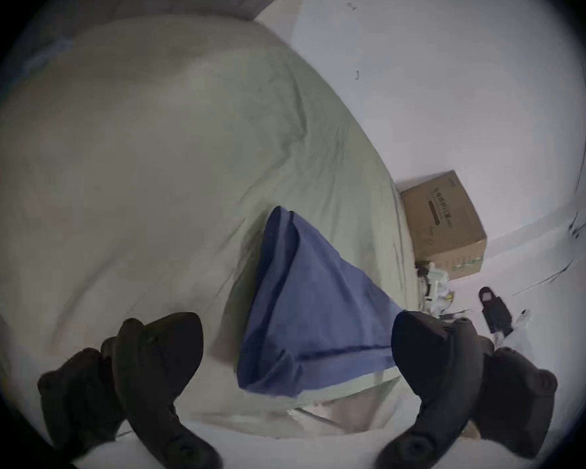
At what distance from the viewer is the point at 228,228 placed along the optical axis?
171 millimetres

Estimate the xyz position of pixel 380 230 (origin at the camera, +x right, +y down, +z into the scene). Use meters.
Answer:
(0.253, -0.011, 0.516)

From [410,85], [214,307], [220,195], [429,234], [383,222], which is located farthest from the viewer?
[429,234]

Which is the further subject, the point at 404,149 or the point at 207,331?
the point at 404,149

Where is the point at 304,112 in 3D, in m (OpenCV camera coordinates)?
(0.025, -0.284, 0.381)

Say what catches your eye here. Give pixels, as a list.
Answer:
- blue shirt (310, 305)

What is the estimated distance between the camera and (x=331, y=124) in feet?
1.64

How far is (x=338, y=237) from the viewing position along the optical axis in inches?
12.19

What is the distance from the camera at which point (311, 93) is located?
0.49 metres

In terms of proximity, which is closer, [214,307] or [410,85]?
[214,307]

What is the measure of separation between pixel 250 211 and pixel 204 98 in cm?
16.3

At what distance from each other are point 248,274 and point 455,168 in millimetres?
1573

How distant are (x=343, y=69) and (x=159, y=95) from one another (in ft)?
3.24

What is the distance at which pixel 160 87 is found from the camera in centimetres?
13.8

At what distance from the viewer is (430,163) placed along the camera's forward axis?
1045mm

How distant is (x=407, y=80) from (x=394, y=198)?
0.68 metres

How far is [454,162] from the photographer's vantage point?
3.166 feet

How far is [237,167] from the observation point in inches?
7.76
